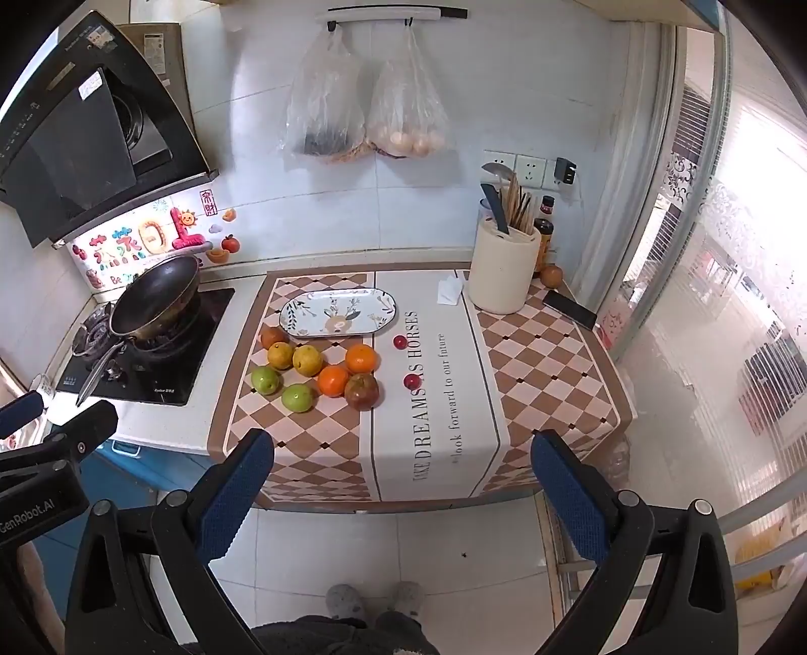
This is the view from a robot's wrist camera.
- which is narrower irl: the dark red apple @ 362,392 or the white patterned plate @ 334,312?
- the dark red apple
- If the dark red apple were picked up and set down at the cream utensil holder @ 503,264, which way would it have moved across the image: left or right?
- right
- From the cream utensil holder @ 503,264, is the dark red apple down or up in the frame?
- down
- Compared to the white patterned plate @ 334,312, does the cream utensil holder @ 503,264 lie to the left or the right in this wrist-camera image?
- right
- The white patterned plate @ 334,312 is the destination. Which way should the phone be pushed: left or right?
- left
